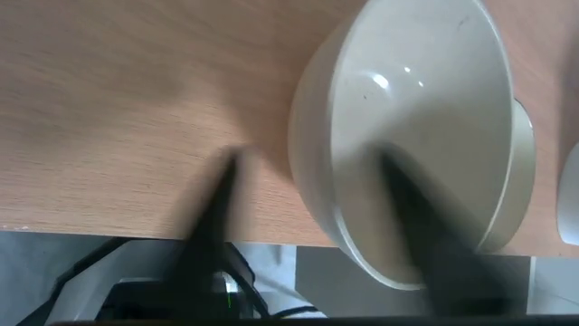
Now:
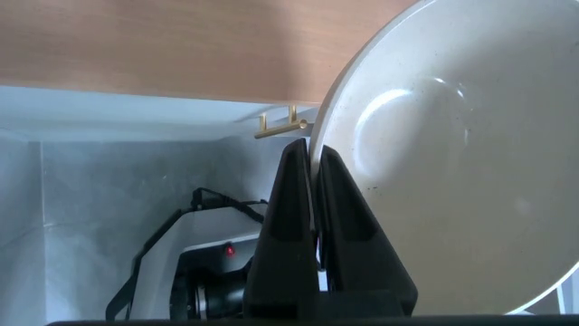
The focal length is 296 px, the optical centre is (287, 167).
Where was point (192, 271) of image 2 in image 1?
[122, 307]
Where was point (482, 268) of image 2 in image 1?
out of view
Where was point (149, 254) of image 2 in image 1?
[77, 279]
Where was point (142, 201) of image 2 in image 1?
hidden
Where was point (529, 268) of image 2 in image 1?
out of view
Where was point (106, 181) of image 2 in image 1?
hidden
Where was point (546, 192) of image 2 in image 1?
out of view
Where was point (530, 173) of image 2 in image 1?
out of view
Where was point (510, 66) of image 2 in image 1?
out of view
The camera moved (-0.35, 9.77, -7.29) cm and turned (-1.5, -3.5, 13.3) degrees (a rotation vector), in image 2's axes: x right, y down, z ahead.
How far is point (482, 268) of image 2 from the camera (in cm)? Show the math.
In image 1: out of view, so can't triangulate
Depth ~ 17.4 cm
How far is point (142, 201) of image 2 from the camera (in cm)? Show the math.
In image 1: hidden, so can't triangulate
Depth ~ 87.5 cm
